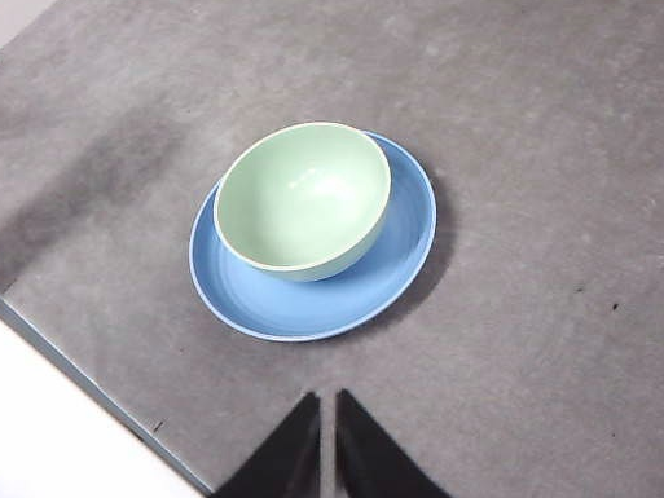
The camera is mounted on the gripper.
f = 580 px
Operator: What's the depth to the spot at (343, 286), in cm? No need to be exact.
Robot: The spot at (343, 286) sits about 44 centimeters away.
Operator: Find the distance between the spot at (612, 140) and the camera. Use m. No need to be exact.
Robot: About 0.46 meters from the camera.
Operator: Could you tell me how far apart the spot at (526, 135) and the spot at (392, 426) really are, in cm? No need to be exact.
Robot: approx 26 centimeters
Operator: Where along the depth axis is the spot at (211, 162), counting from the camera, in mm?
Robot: The spot at (211, 162) sits about 549 millimeters away.
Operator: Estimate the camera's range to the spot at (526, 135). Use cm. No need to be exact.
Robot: I'd say 48 centimeters.
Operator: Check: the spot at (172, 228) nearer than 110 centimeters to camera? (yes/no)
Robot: Yes
